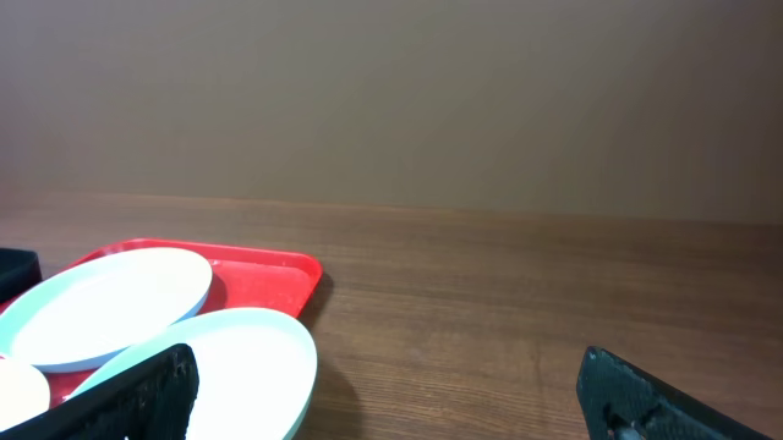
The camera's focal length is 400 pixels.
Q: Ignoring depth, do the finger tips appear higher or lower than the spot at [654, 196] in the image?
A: lower
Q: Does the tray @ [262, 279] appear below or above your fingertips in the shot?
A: above
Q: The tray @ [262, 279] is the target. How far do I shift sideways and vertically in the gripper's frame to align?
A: left by 144 millimeters / down by 178 millimeters
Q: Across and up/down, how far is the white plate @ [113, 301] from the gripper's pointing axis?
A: left by 291 millimeters / down by 180 millimeters
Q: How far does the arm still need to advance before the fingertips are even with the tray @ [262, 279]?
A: approximately 307 millimeters
